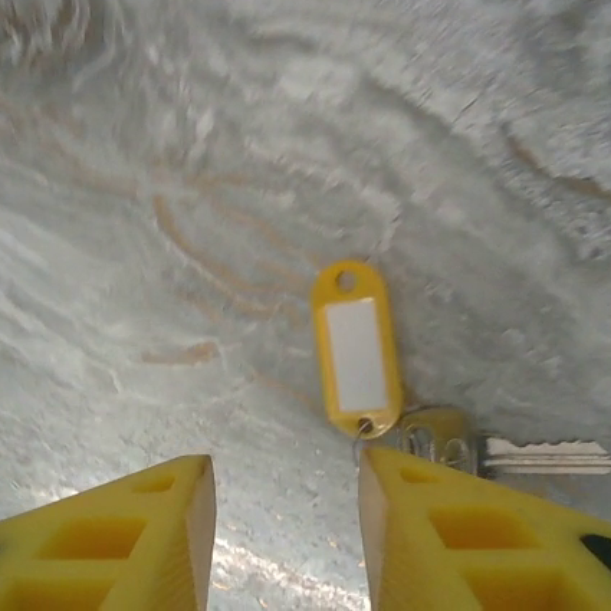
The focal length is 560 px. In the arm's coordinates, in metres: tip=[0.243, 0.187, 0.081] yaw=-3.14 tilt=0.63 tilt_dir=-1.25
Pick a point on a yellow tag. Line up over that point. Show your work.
Yellow tag: at (357, 350)
Going straight down, the gripper lands at: (337, 430)
Error right in the image ~ 0.006 m
Error up in the image ~ 0.021 m
Image right, in the arm's axes = (cos(yaw), sin(yaw)) = (cos(-3.14), sin(-3.14)) = (-1.000, -0.002)
Image up, in the arm's axes = (-sin(yaw), cos(yaw)) = (0.002, -1.000)
Move = error right * image right + error up * image up = 0.006 * (-1.000, -0.002) + 0.021 * (0.002, -1.000) = (-0.006, -0.021) m
New position = tip + move = (0.243, 0.187) + (-0.006, -0.021) = (0.237, 0.166) m
Length of the move = sqrt((-0.006)**2 + (-0.021)**2) = 0.022 m
Already lined up (within 0.02 m)? 0.022 >= 0.02, so no
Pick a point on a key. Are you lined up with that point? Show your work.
Key: at (538, 457)
Going straight down, the gripper lands at: (337, 430)
Error right in the image ~ 0.051 m
Error up in the image ~ -0.007 m
Image right, in the arm's axes = (cos(yaw), sin(yaw)) = (cos(-3.14), sin(-3.14)) = (-1.000, -0.002)
Image up, in the arm's axes = (-sin(yaw), cos(yaw)) = (0.002, -1.000)
Move = error right * image right + error up * image up = 0.051 * (-1.000, -0.002) + (-0.007) * (0.002, -1.000) = (-0.051, 0.007) m
New position = tip + move = (0.243, 0.187) + (-0.051, 0.007) = (0.192, 0.194) m
Length of the move = sqrt((-0.051)**2 + 0.007**2) = 0.051 m
Lined up (within 0.02 m)? 0.051 >= 0.02, so no
